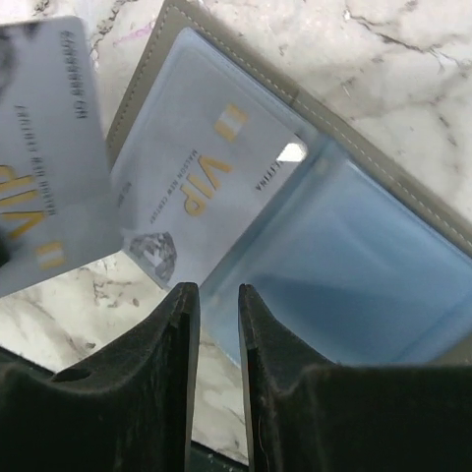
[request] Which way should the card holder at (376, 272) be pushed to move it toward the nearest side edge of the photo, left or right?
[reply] right
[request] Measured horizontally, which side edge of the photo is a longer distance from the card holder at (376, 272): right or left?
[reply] left
